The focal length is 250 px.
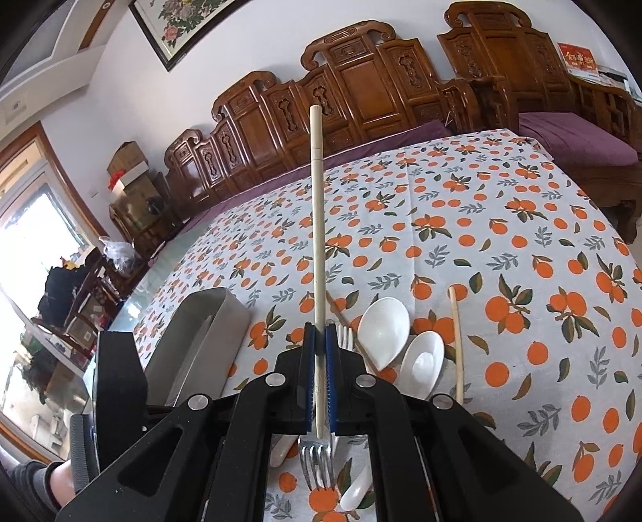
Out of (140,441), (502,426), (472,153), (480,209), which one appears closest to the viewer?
(140,441)

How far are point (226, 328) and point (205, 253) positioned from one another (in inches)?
16.79

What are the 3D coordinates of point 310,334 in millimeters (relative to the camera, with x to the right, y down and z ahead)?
(-4, 29, 111)

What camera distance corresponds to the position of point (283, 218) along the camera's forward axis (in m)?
0.54

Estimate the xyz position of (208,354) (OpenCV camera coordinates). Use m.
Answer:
(-0.129, 0.096, 0.254)

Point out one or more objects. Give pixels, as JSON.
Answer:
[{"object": "overexposed window", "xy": [36, 249]}]

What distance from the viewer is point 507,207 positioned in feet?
0.83

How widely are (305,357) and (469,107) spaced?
729mm

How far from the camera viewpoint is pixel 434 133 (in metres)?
0.83

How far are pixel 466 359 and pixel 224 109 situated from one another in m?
1.73

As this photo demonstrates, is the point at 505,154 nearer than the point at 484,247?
No

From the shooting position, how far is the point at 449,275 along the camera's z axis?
23.6 centimetres

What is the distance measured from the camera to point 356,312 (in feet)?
0.86

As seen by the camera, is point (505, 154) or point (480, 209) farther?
point (505, 154)

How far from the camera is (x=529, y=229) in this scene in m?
0.21

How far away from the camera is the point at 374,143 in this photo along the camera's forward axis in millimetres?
1035

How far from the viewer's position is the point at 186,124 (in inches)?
56.21

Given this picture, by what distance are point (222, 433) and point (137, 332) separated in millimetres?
641
